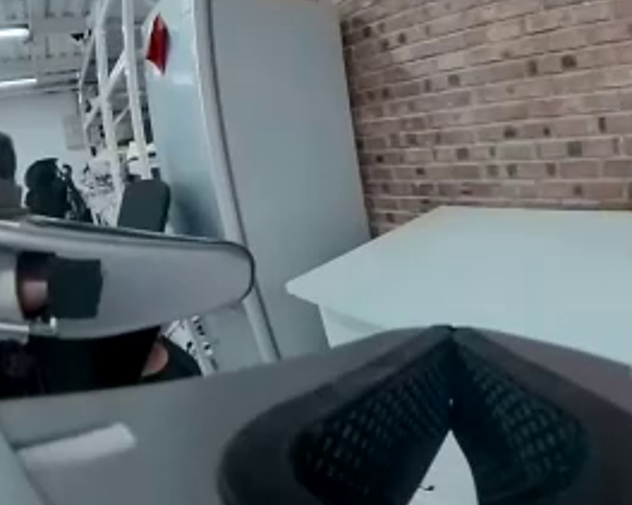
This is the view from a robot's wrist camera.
the point at 403,415 camera range: 0.087 metres.
the point at 429,216 camera distance: 1.036 metres.
the point at 120,72 depth (from camera): 1.411 metres.
sensor-to-point at 501,135 distance: 0.873 metres.
